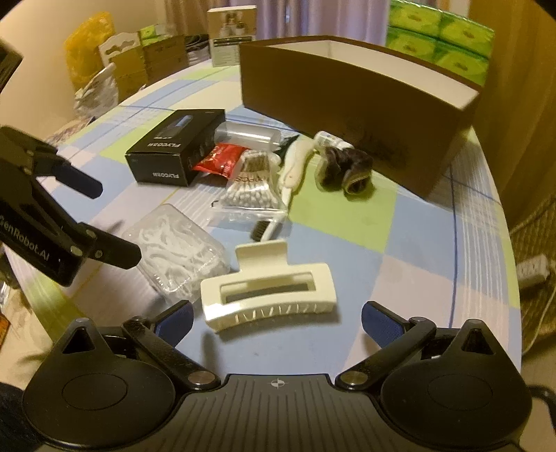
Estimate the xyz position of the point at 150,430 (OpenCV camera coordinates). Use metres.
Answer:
(-0.025, 0.037, 0.037)

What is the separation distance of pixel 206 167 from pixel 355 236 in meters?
0.164

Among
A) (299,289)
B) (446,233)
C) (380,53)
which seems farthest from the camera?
(380,53)

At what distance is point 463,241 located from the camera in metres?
0.228

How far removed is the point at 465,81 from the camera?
0.949 ft

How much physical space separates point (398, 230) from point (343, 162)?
0.088m

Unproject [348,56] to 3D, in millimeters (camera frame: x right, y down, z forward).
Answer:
(145, -375, 418)

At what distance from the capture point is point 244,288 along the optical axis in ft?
0.582

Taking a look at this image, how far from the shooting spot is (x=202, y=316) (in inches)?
7.26

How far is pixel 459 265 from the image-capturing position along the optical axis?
0.214 m

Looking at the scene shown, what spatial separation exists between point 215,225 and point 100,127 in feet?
1.368

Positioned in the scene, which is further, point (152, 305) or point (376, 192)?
point (376, 192)

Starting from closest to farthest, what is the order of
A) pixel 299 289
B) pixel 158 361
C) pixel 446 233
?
pixel 158 361 < pixel 299 289 < pixel 446 233

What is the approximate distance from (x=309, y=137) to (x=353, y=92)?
101 mm

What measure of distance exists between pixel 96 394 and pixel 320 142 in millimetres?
310

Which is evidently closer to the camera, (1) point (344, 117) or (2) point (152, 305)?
(2) point (152, 305)

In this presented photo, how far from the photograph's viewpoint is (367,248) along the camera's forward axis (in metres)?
0.226

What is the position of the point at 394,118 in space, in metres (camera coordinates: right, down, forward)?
(0.123, -0.128, 0.230)

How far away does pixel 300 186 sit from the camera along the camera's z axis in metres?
0.269

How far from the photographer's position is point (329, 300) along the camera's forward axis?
0.561 ft

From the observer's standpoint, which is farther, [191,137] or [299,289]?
[191,137]

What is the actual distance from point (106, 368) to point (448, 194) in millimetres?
351

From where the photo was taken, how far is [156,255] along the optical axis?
189 millimetres
